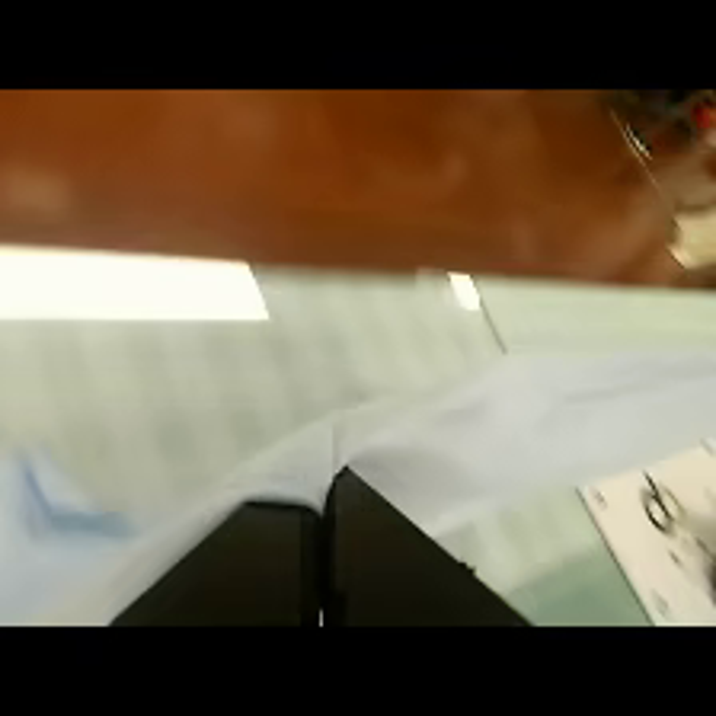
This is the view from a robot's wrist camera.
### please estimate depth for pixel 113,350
64.9 centimetres

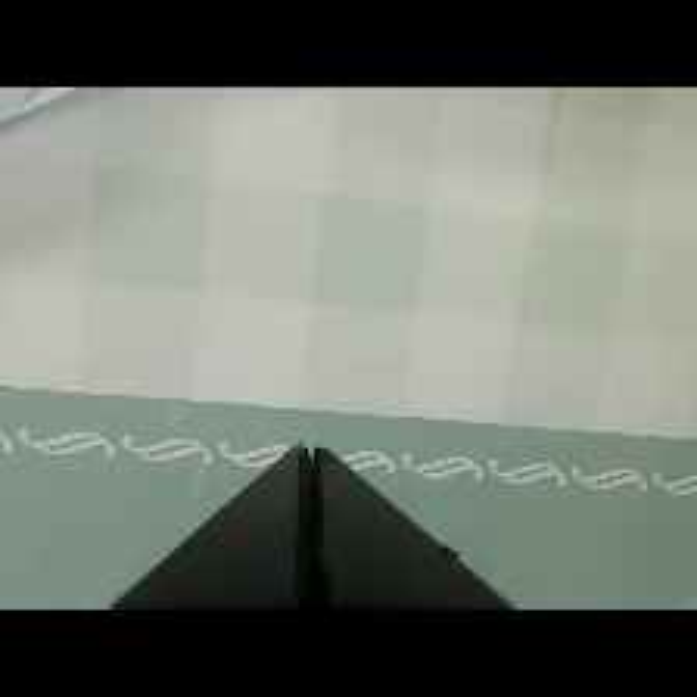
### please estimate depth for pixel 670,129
28.2 centimetres

